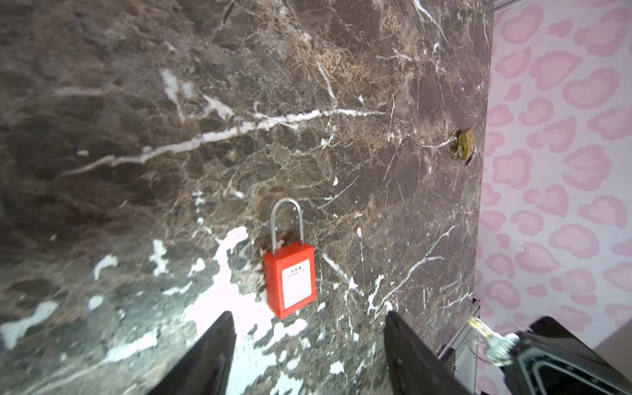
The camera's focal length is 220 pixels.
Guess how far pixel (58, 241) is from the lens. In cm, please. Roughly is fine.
11
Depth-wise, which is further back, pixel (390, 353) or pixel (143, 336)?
pixel (143, 336)
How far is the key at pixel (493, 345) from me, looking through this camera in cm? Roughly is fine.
15
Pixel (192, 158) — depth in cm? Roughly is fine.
14
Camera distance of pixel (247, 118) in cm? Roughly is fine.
16
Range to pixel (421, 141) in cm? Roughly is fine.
33
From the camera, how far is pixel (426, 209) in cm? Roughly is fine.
36
